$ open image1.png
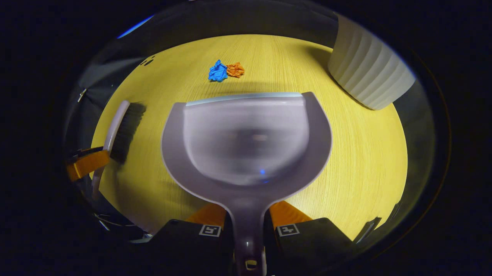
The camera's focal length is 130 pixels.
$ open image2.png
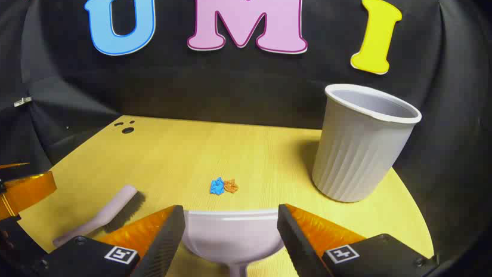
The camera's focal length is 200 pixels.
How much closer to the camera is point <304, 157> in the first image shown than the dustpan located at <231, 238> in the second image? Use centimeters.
16.2
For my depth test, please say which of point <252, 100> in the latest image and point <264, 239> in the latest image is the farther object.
point <252, 100> in the latest image
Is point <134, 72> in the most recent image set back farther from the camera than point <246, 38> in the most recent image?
yes
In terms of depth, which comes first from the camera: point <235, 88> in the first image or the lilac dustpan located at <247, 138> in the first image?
lilac dustpan located at <247, 138> in the first image
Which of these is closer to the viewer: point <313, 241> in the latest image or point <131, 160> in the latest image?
point <313, 241> in the latest image
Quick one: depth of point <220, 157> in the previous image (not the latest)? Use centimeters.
15.0
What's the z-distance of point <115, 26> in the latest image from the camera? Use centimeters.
40.7
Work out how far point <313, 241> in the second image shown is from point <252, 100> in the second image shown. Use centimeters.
55.0
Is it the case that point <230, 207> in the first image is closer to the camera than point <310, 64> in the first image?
yes
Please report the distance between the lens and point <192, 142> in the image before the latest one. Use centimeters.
15.9
